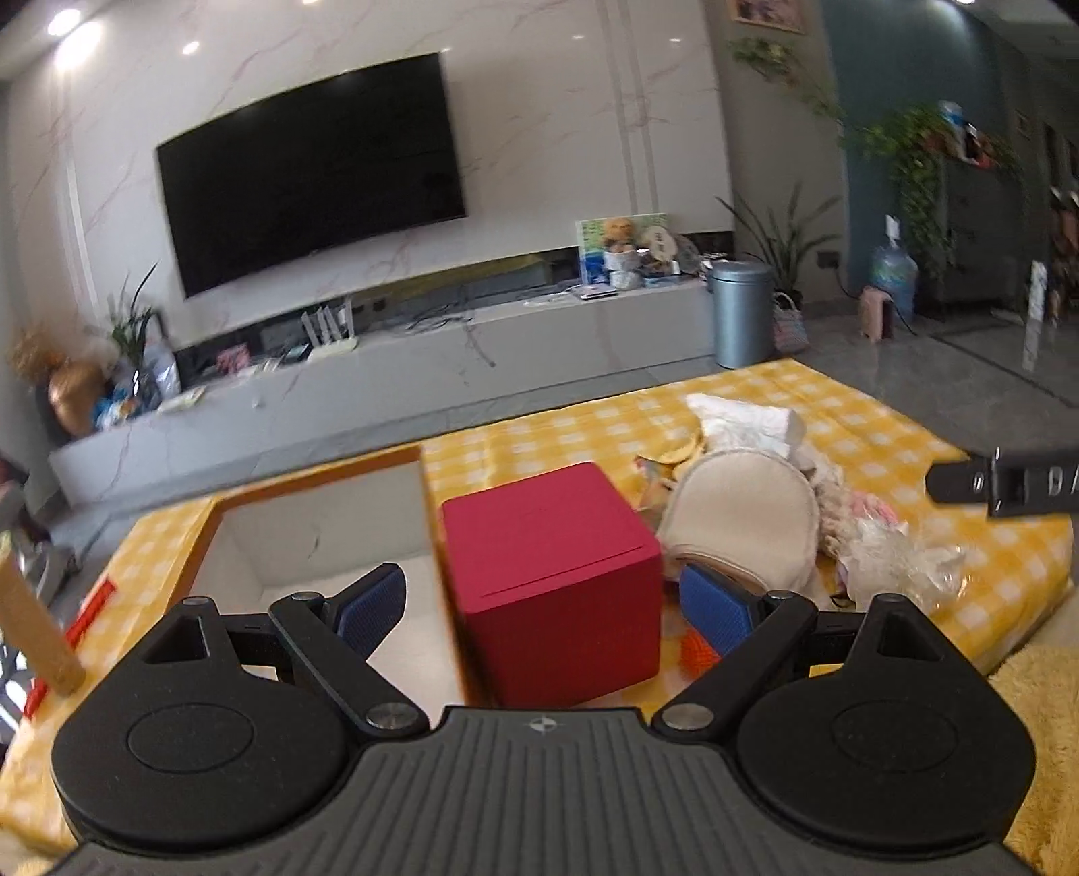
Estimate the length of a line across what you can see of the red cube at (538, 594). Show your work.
Physical size ≈ 11.3 cm
Edges: (462, 616), (661, 560)
Apparent size = √((661 - 462)² + (616 - 560)²) = 207 px
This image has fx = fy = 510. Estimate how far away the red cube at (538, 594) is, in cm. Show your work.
Depth = focal length × physical size / apparent size = 510 × 11.3 / 207 = 27.8 cm
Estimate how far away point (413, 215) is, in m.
1.663
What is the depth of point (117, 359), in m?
1.649
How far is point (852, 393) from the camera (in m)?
0.646
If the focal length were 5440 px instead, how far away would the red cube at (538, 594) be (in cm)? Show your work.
Depth = focal length × physical size / apparent size = 5440 × 11.3 / 207 = 297.0 cm
